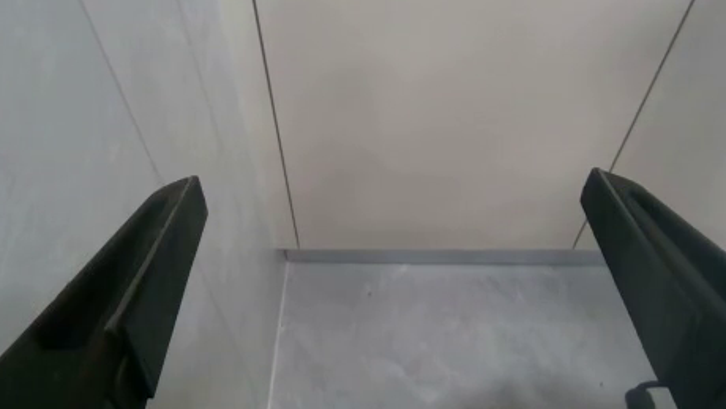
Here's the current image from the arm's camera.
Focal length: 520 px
Seen from the camera, pixel (488, 41) lies further off than pixel (174, 172) by about 91mm.
Comparing how far pixel (668, 185) and pixel (573, 49) are from the camera, the nearer is pixel (573, 49).
The estimated distance from pixel (505, 62) to pixel (540, 330) is 404mm.
The distance from pixel (573, 49) to pixel (668, 185) is 251mm.
